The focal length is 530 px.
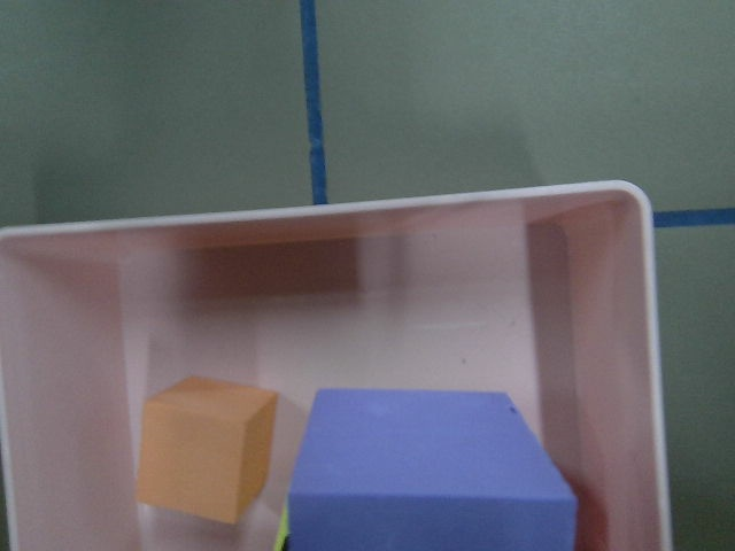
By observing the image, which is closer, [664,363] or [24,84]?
[664,363]

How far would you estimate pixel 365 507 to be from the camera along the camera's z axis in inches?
4.75

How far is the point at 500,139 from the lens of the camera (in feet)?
1.12

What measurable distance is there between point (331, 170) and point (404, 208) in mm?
116

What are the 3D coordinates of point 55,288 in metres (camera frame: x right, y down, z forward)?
(-0.188, 0.009, 0.319)

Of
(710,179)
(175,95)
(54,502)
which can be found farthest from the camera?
(175,95)

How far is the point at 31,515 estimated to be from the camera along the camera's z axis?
0.950ft

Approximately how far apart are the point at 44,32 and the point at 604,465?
1.539 ft

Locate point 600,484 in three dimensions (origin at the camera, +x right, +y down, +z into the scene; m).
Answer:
(0.138, 0.126, 0.316)

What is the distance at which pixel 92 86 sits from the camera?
373 millimetres

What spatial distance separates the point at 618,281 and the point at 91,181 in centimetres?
34.6

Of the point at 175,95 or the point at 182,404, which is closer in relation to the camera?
the point at 182,404

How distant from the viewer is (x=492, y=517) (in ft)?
0.40

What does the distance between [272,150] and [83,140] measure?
0.14 m

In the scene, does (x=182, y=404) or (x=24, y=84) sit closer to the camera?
(x=182, y=404)

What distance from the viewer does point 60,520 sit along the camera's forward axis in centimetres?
31.0

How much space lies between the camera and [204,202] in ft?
1.20

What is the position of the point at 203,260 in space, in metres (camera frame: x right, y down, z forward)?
(-0.113, -0.009, 0.364)

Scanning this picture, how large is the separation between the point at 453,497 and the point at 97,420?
302mm

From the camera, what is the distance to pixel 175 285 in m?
0.37

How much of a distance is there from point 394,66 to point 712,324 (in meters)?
0.26

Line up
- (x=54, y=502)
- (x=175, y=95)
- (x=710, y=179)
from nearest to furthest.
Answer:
(x=54, y=502) < (x=710, y=179) < (x=175, y=95)

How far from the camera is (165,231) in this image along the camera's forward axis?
11.10 inches
